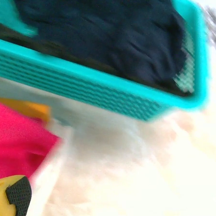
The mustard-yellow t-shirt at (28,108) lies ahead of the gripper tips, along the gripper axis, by 123 mm.
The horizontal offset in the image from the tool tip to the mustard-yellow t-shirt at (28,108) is 106 mm to the left.
